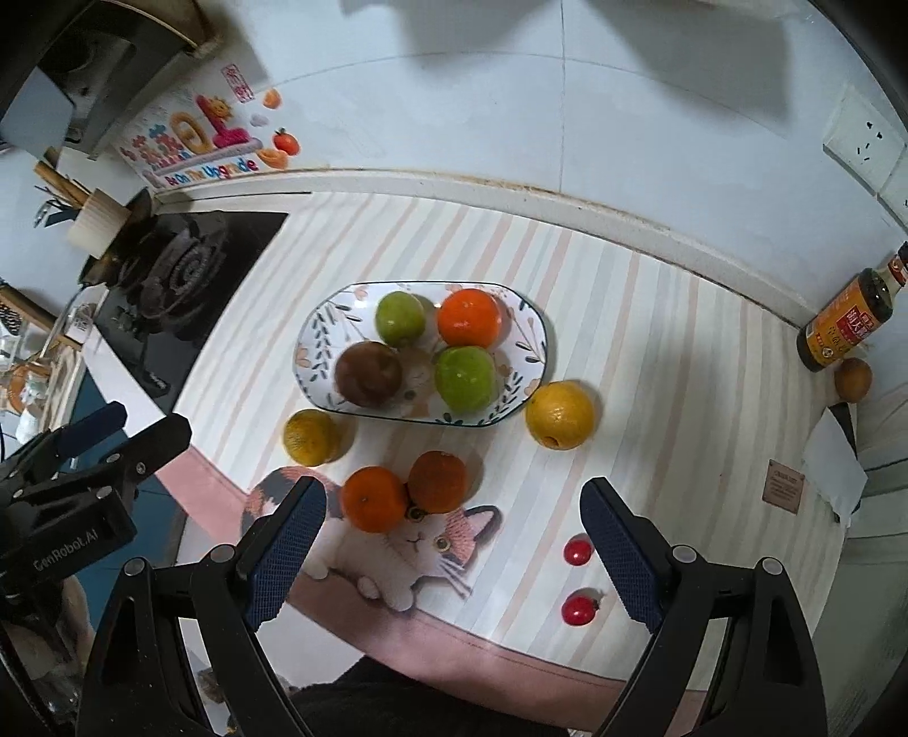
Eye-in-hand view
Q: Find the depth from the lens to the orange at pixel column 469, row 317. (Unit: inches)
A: It's about 12.9 inches away.
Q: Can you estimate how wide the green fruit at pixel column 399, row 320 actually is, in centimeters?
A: Just about 5.4 centimeters.
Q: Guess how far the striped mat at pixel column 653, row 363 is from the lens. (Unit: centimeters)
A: Roughly 33.6 centimeters from the viewpoint.
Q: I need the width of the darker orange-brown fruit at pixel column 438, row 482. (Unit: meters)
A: It's about 0.053 meters across.
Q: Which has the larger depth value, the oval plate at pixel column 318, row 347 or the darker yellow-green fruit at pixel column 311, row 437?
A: The oval plate sits farther back.
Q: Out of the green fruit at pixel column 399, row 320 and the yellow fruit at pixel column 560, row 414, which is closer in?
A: The yellow fruit, it seems.
